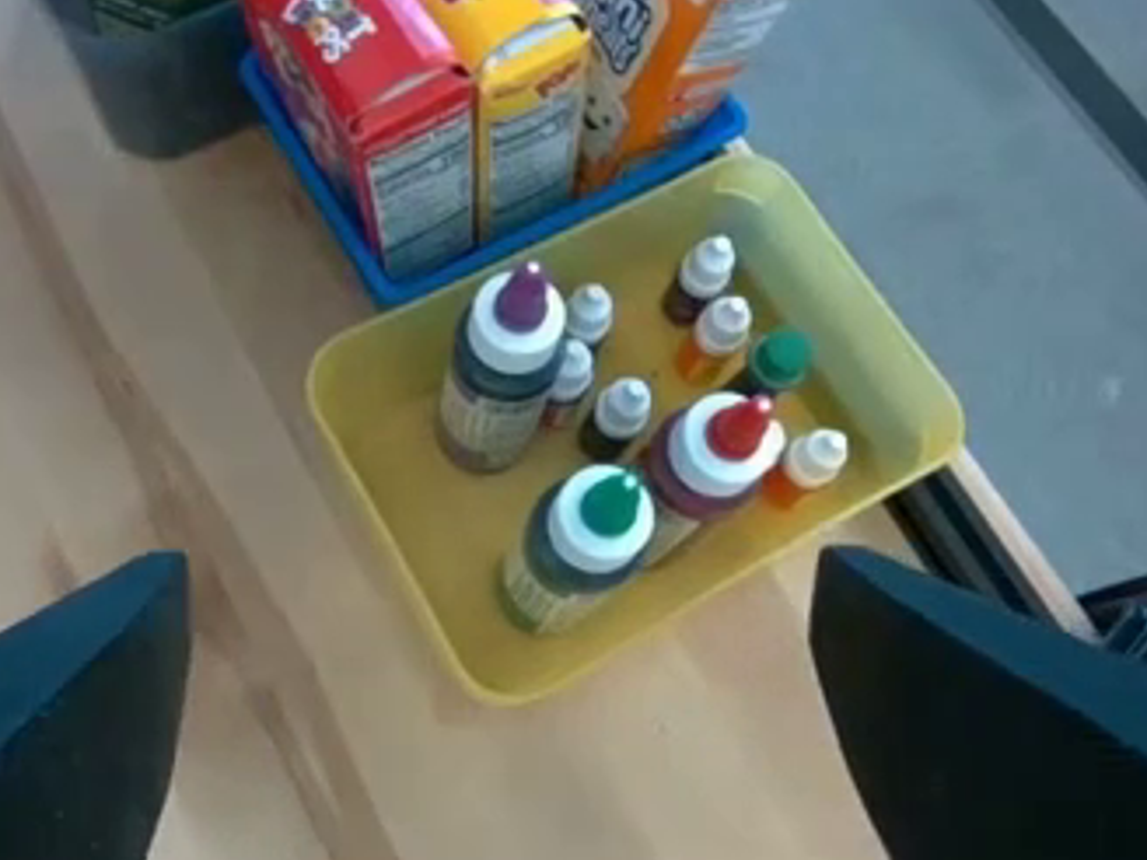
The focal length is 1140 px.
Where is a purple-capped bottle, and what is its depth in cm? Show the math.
Position in the image: (501, 375)
Endpoints: (454, 354), (553, 379)
Size in the image = √((553 - 454)² + (379 - 354)²) = 102 px
True size ≈ 3.0 cm
Depth = focal length × true size / size in the image = 1140 × 3.0 / 102 = 33.5 cm
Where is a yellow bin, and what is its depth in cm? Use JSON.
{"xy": [445, 515], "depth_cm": 41.0}
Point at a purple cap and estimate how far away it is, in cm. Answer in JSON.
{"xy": [522, 302], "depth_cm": 32.1}
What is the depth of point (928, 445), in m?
0.37
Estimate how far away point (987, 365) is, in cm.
142.4
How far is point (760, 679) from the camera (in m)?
0.40
